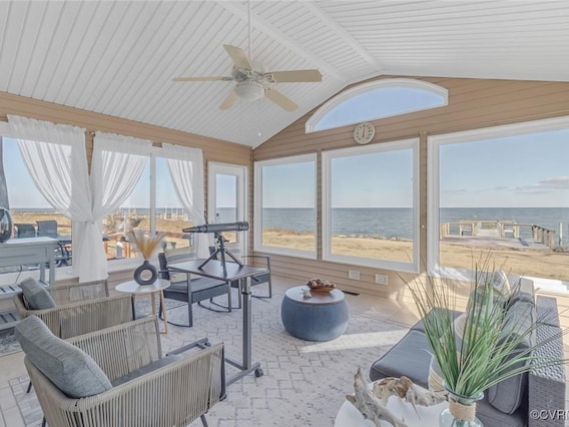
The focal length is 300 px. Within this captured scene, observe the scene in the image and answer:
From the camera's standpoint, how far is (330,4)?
3.15 m

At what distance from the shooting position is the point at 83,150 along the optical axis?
13.1 feet

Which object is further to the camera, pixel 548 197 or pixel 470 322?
pixel 548 197

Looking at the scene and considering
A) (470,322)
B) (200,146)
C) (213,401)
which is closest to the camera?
(470,322)

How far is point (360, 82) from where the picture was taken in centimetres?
501

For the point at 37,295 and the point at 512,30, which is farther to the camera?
the point at 512,30

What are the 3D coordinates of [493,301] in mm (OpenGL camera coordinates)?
(844, -355, -1265)

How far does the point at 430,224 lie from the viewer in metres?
4.39

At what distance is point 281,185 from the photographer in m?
6.25

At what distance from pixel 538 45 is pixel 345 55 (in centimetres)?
212

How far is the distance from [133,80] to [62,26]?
99 centimetres

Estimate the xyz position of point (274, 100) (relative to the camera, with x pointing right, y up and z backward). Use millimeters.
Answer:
(-105, 1179, -3172)

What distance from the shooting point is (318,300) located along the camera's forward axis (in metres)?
3.23

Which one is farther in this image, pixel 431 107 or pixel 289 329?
pixel 431 107

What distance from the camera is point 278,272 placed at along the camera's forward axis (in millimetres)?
6117

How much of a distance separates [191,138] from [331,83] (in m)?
2.58

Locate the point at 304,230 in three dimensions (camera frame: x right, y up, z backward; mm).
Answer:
(374, -325, -5981)

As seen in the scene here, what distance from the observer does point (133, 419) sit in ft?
4.21

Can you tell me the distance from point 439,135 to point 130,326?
434 cm

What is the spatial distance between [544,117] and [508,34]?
1267 mm

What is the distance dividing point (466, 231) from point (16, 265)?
5.44 meters

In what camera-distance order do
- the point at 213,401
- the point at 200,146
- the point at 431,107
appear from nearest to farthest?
the point at 213,401 < the point at 431,107 < the point at 200,146

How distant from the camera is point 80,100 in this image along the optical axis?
3.87 meters
